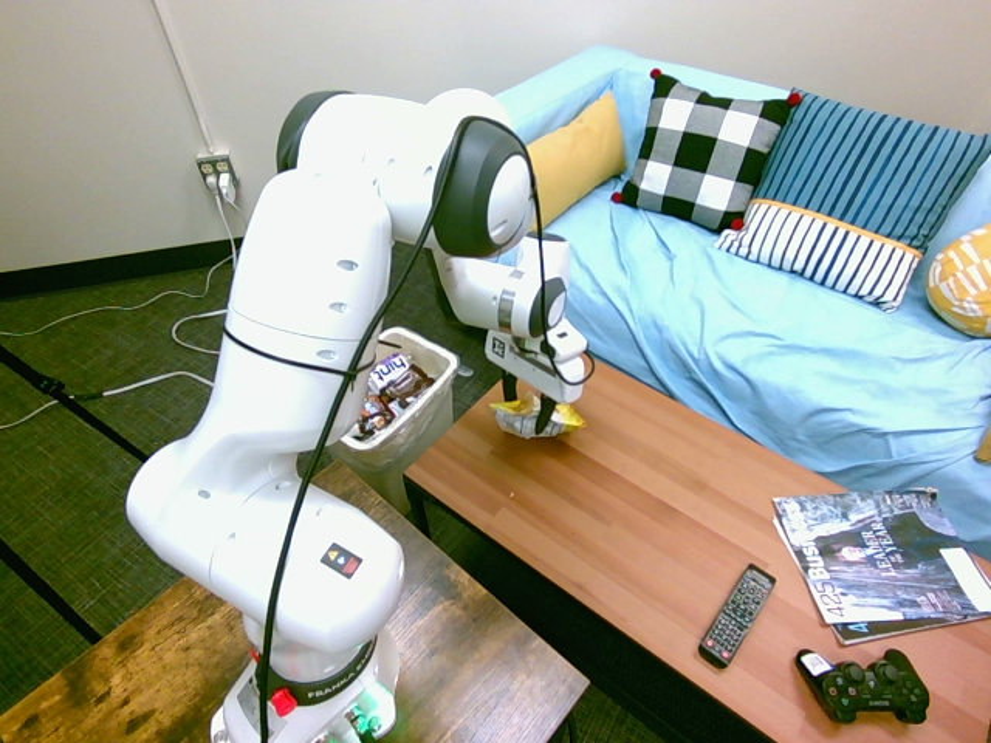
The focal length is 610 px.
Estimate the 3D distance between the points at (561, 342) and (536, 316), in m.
0.116
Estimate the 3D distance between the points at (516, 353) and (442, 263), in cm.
28.6
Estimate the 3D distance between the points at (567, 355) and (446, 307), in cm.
20.2
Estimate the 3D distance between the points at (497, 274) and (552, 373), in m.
0.203
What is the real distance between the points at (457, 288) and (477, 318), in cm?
5.3
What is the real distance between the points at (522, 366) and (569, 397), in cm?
10.6
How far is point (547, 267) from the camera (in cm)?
87.4
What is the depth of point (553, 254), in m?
0.889
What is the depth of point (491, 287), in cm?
85.5
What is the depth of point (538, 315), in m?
0.842
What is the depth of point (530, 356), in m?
1.011
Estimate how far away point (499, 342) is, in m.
1.062
